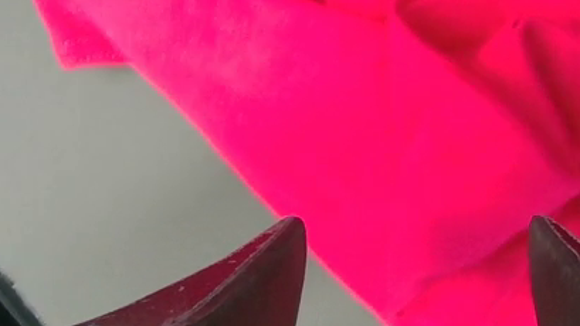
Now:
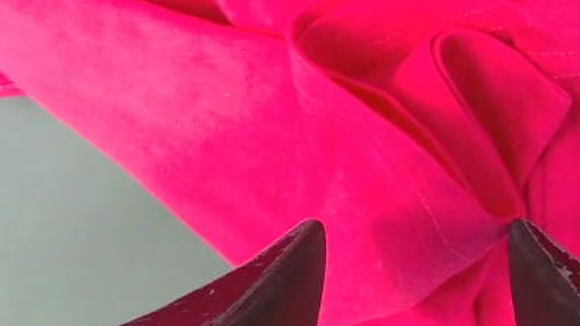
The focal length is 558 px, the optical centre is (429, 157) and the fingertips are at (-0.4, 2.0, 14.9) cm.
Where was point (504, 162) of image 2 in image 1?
[569, 133]
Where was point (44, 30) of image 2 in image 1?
[162, 2]
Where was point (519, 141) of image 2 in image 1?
out of view
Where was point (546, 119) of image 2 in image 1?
out of view
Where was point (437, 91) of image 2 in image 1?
[514, 68]
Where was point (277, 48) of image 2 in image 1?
[371, 28]
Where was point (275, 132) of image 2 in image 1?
[360, 102]
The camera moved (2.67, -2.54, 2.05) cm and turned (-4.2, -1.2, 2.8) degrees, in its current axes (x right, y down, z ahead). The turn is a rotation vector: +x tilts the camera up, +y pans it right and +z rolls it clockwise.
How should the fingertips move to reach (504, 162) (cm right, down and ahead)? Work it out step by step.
Same point in image 1: (569, 133)
Lens distortion: small
Corrected for the turn = (569, 133) rotated by (4.2, 1.2, -2.8) degrees = (580, 84)
Parallax in y = 84 - 162 = -78 px
Pixels from centre = 84 - 157 = -73 px
Depth = (focal length * move down - pixels from centre * move ahead) / parallax = (558 * (-2.54) - (-73) * 2.05) / (-78) = (-1417.32 - (-149.65)) / (-78) = -1267.67 / (-78) = 16.3 cm
Right of the camera = (x - centre x) * depth / focal length = (504 - 429) * 16.3 / 558 = 2.2 cm
Down from the camera = (y - centre y) * depth / focal length = (162 - 157) * 16.3 / 558 = 0.1 cm
From the fingertips = (right, down, depth) - fingertips = (2.2, 0.1, 16.3) - (-0.4, 2.0, 14.9) = (2.6, -1.9, 1.4) cm
Between the fingers? no
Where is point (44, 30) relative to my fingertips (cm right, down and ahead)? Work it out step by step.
Same point in image 1: (162, 2)
Lens distortion: small
Corrected for the turn = (162, 2) rotated by (4.2, 1.2, -2.8) degrees = (162, -28)
Parallax in x = 162 - 44 = 118 px
Pixels from centre = 162 - 429 = -267 px
Depth = (focal length * move right - pixels from centre * move ahead) / parallax = (558 * 2.67 - (-267) * 2.05) / 118 = (1489.86 - (-547.35)) / 118 = 2037.21 / 118 = 17.3 cm
Right of the camera ~ -12.1 cm
Down from the camera ~ -4.0 cm
From the fingertips = (right, down, depth) - fingertips = (-12.1, -4.0, 17.3) - (-0.4, 2.0, 14.9) = (-11.7, -6.0, 2.4) cm
Between the fingers? no
